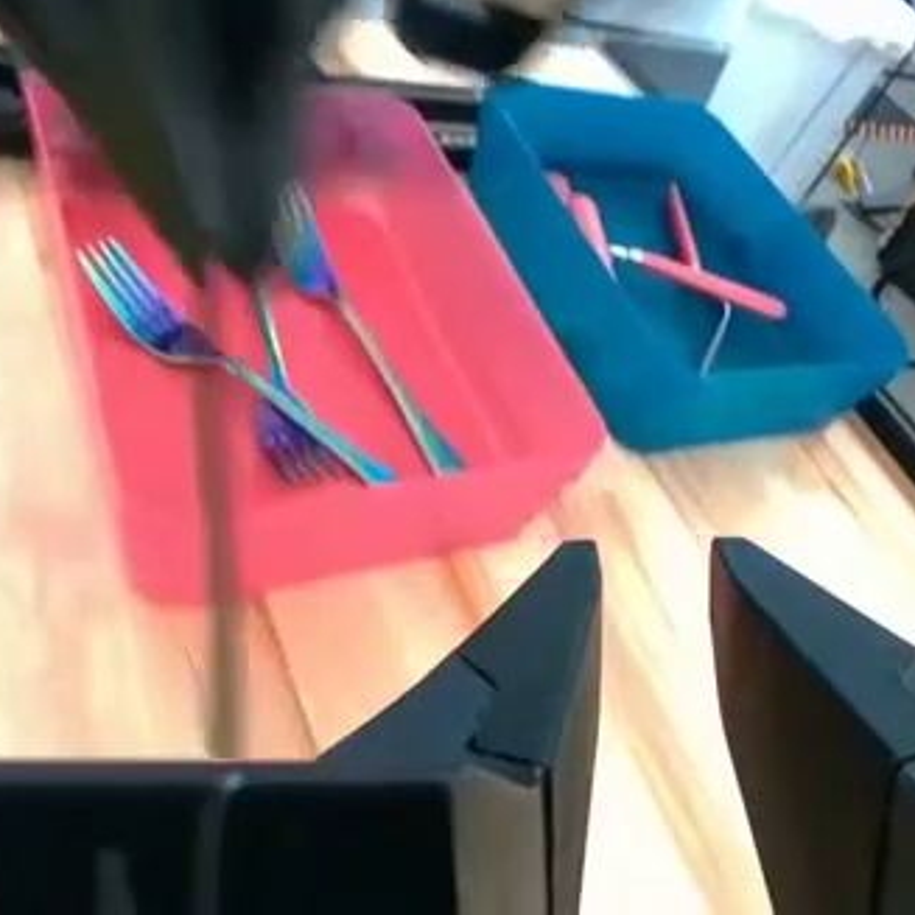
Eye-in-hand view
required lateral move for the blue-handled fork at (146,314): Left
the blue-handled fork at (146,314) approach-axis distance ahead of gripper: 291 millimeters
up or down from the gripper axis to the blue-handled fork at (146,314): Down
